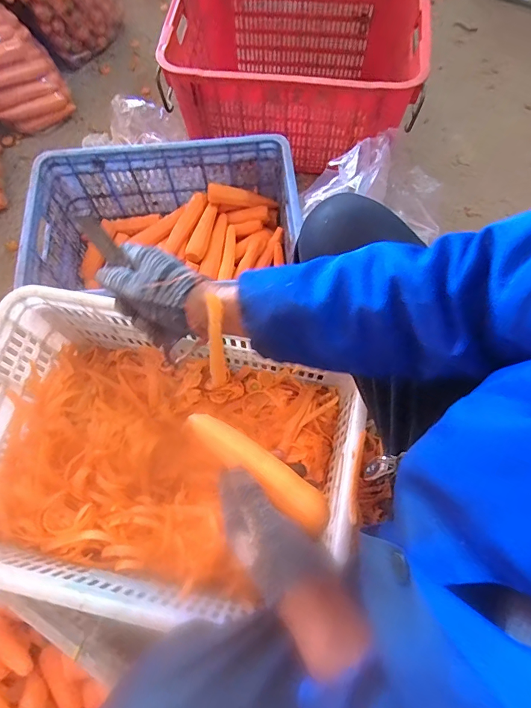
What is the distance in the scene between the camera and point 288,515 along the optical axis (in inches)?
14.38

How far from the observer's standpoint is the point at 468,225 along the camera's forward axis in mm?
1123

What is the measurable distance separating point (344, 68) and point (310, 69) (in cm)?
10.6

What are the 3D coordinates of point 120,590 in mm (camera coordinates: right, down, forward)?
(-200, 326, 567)

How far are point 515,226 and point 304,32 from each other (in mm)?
1271

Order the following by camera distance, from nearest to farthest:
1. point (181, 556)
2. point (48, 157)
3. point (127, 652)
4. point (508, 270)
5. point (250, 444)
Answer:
point (508, 270) < point (250, 444) < point (127, 652) < point (181, 556) < point (48, 157)

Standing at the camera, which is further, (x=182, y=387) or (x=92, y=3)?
(x=92, y=3)

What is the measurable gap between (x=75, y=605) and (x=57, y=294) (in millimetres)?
461

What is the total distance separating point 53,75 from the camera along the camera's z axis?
1.221m

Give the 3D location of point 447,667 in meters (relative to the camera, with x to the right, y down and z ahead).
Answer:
(0.095, 0.164, 0.218)

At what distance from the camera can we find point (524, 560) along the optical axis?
213mm

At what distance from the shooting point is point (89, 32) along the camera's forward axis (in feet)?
4.294

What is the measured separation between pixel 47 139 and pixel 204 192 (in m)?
0.698

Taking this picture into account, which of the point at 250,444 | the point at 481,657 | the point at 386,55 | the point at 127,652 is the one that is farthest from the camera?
the point at 386,55

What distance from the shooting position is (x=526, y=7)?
160.5 cm

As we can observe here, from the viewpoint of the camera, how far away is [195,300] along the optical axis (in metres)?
0.401

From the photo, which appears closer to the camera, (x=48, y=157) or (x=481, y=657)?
(x=481, y=657)

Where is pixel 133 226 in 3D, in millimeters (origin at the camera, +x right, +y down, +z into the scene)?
(-323, -311, 1000)

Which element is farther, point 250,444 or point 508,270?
point 250,444

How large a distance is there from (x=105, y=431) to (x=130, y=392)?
9.0 centimetres

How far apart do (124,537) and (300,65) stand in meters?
1.398

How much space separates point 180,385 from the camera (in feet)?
2.604

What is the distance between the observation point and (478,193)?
1.143 m
